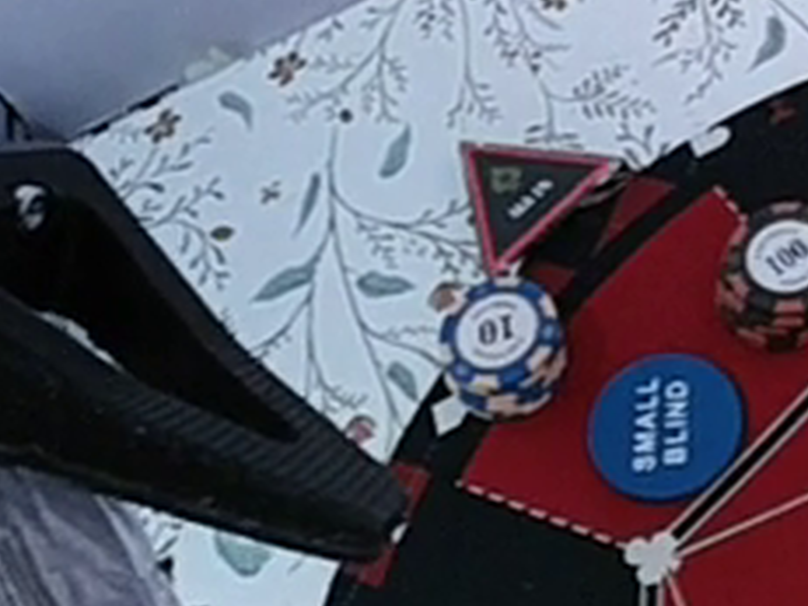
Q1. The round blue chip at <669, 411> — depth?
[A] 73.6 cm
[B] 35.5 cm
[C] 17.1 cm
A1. [B] 35.5 cm

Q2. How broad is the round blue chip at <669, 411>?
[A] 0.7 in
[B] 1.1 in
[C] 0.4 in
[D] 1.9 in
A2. [D] 1.9 in

